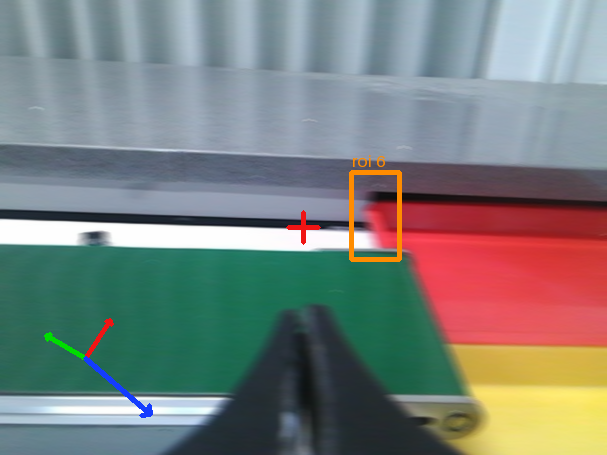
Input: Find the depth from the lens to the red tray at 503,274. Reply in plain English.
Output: 0.487 metres or so.
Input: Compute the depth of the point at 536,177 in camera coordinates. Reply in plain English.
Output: Depth: 0.520 metres.
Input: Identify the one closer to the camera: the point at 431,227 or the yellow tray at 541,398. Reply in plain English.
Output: Going with the yellow tray at 541,398.
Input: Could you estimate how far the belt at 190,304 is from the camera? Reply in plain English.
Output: That's 0.312 metres.
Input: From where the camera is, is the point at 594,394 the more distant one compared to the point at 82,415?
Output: Yes.
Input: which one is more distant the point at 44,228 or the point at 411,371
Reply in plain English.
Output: Looks like the point at 44,228.
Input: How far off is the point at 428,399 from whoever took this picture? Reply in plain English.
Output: It's 0.246 metres away.
